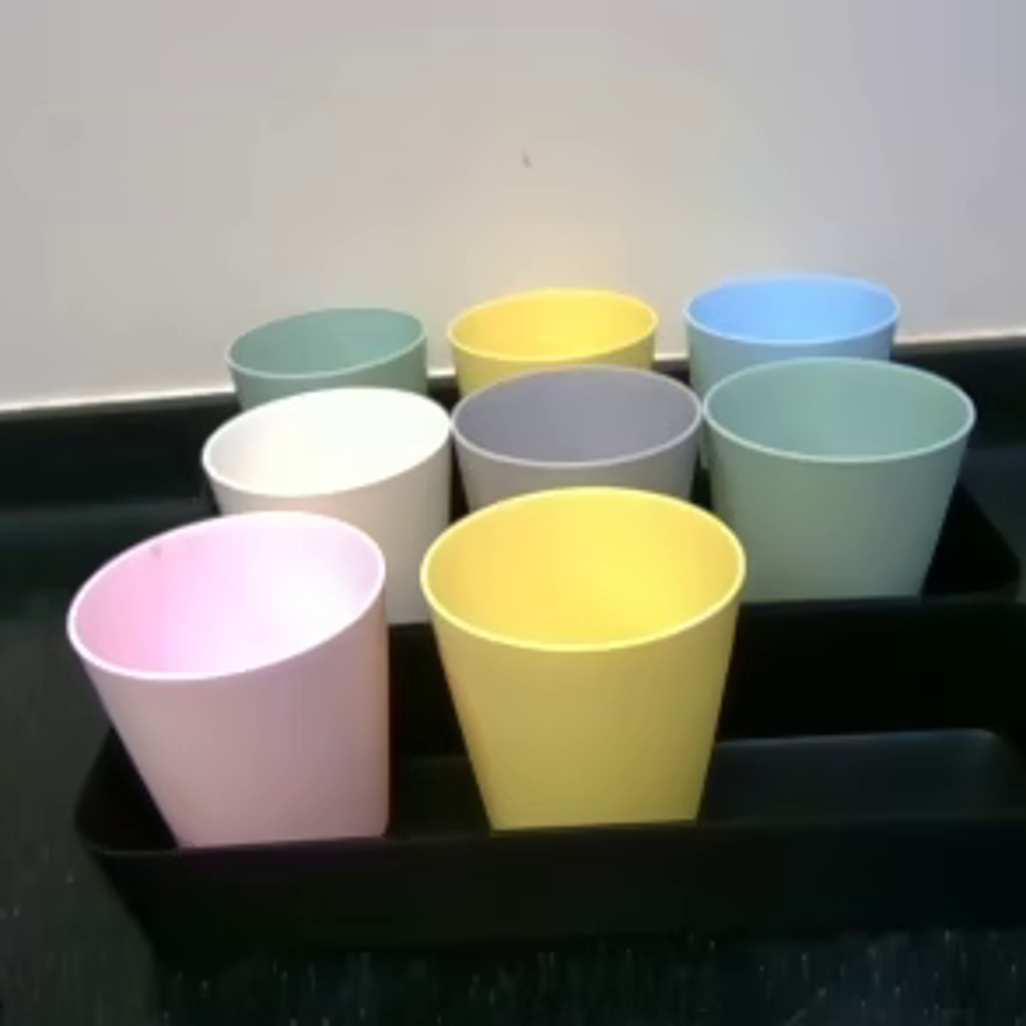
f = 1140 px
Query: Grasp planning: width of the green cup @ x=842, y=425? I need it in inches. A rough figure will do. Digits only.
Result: 3
